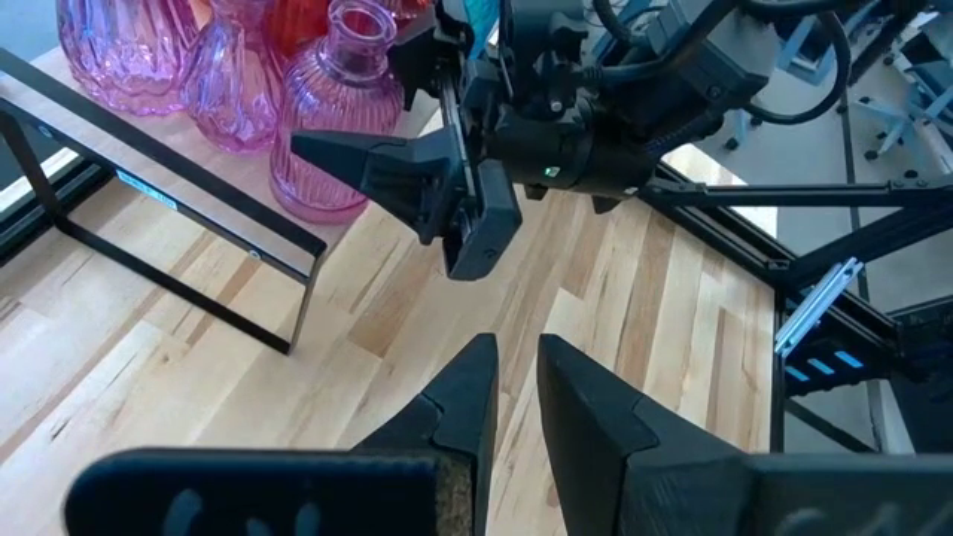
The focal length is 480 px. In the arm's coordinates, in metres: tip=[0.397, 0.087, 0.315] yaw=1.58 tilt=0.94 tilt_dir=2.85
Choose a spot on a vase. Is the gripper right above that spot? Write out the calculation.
Vase: pixel (343, 90)
Spot straight below the gripper: (338, 495)
Gap right in the picture ≈ -0.052 m
Gap up in the picture ≈ 0.150 m
Picture right, in the arm's axes = (cos(yaw), sin(yaw)) = (cos(1.58), sin(1.58)) = (-0.009, 1.000)
Picture up, in the arm's axes = (-sin(yaw), cos(yaw)) = (-1.000, -0.009)
Move = gap right * picture right + gap up * picture up = -0.052 * (-0.009, 1.000) + 0.150 * (-1.000, -0.009) = (-0.150, -0.053) m
Target = tip + move = (0.397, 0.087) + (-0.150, -0.053) = (0.247, 0.034) m
Length of the move = sqrt((-0.150)^2 + (-0.053)^2) = 0.159 m
Lined up (within 0.02 m)? 0.159 >= 0.02, so no
